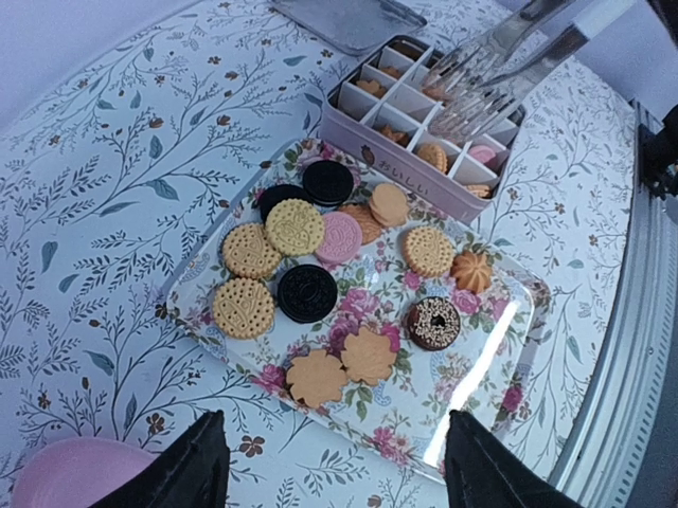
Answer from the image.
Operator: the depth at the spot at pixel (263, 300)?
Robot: 268 millimetres
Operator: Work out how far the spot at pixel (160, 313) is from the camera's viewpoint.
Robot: 263 millimetres
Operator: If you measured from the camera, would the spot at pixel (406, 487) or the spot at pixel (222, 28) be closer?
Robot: The spot at pixel (406, 487)
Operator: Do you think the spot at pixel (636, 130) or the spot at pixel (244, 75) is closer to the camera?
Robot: The spot at pixel (244, 75)
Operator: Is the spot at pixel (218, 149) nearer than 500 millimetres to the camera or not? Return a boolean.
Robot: True
